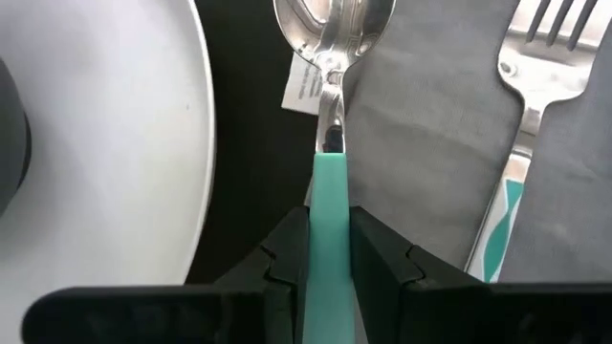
1. How far must you still advance to be level with the small white tag at (305,86)?
38 mm along the approach axis.
2. In the left-right direction, how far is the fork at (521,86) from the fingers?
68 mm to the right or so.
3. how far in front of the tool tip is the fork at (521,86), along the approach
20 mm from the fingertips.
4. Relative to the gripper's current aim, how far over and up or down is the spoon at (333,57)?
That's 0 mm to the left and 54 mm up.
5. Gripper needs to face the small white tag at (305,86). What's the shift across and up/down?
That's 10 mm to the left and 43 mm up.
6. how much further does the gripper need to advance to be level with the spoon at (333,57)
Close to 22 mm.
7. Robot, how far up or down in your own frame do you need to shift to line up with the fork at (521,86)?
Shift 45 mm up to line up.
